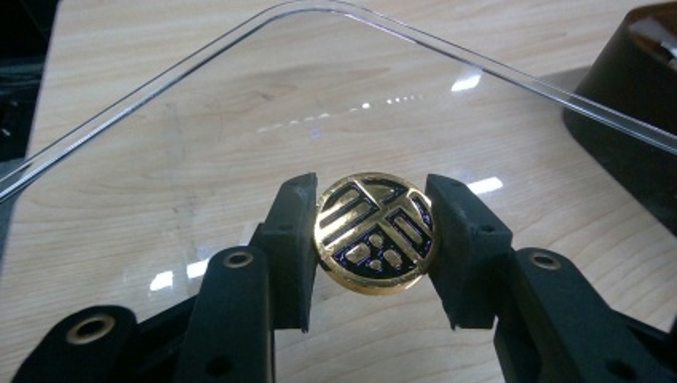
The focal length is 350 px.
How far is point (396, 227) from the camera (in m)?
0.081
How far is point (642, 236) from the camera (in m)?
0.178
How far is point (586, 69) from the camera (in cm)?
26.8
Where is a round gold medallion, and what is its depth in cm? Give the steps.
Pixel: (374, 222)
Endpoints: (315, 233), (435, 233)
Size in pixels = 435 - 315 = 120 px
True size ~ 2.8 cm
Depth = focal length * true size / size in pixels = 350 * 2.8 / 120 = 8.2 cm
